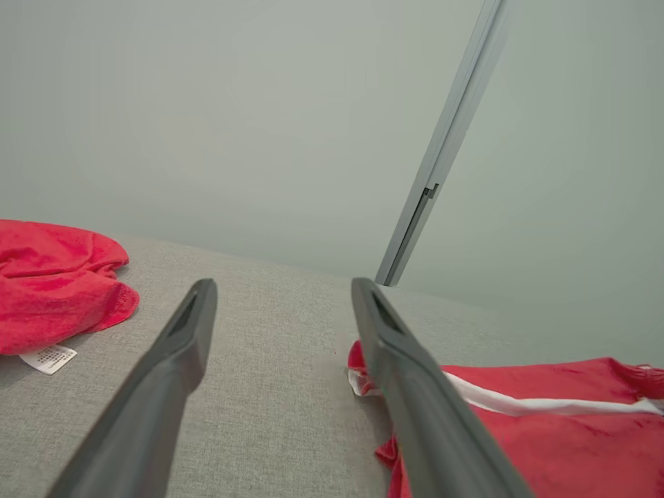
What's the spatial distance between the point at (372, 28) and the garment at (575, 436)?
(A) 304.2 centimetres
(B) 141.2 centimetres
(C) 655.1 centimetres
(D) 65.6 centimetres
D

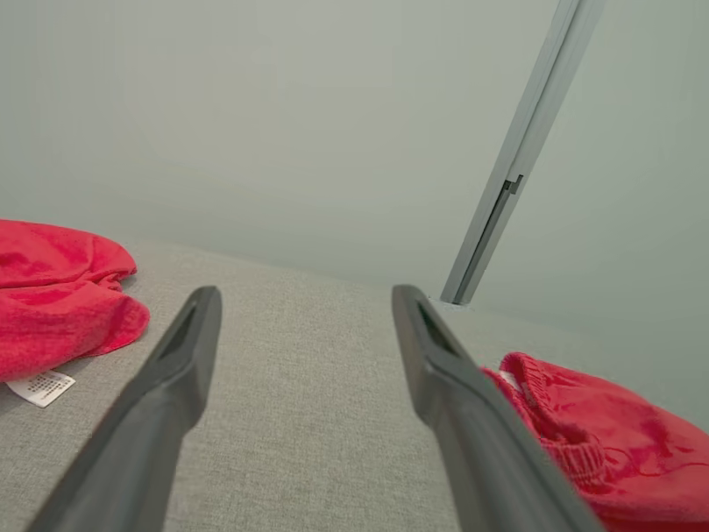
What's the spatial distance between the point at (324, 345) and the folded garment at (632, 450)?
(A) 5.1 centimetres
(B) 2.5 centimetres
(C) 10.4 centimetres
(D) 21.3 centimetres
D

